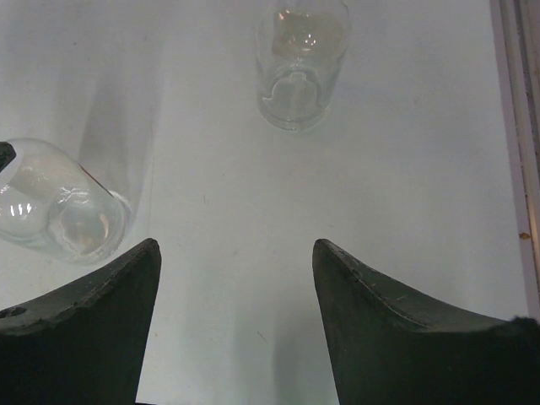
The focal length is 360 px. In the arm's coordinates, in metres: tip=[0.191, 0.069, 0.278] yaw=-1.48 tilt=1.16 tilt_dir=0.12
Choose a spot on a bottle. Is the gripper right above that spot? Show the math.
Bottle: pixel (303, 29)
Going straight down, the gripper lands at: (257, 284)
Gap right in the picture ≈ 0.052 m
Gap up in the picture ≈ 0.218 m
Picture right, in the arm's axes = (cos(yaw), sin(yaw)) = (cos(-1.48), sin(-1.48)) = (0.091, -0.996)
Picture up, in the arm's axes = (-sin(yaw), cos(yaw)) = (0.996, 0.091)
Move = gap right × picture right + gap up × picture up = 0.052 × (0.091, -0.996) + 0.218 × (0.996, 0.091) = (0.222, -0.032) m
Goal = tip + move = (0.191, 0.069) + (0.222, -0.032) = (0.413, 0.037) m
Distance to move = √(0.222² + (-0.032)²) = 0.224 m
Lined up (within 0.02 m)? 0.224 ≥ 0.02, so no
